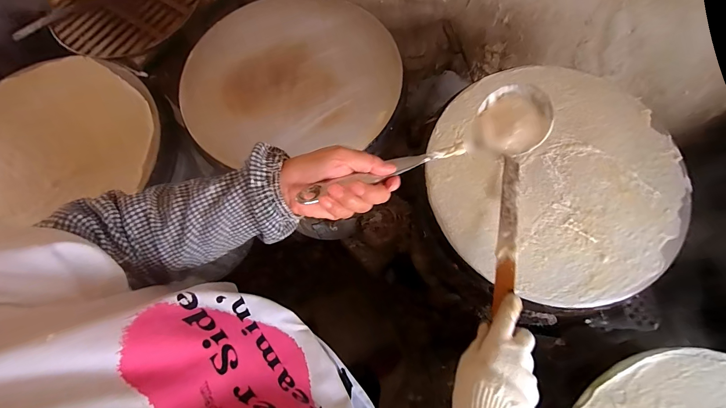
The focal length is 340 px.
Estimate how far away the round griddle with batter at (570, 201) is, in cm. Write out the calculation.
Edge pixels: (426, 186), (691, 186)
Actual size ≈ 41.0 cm
Apparent size = 691 − 426 = 265 px
Depth = focal length × actual size ÷ apparent size = 340 × 41.0 ÷ 265 = 52.6 cm
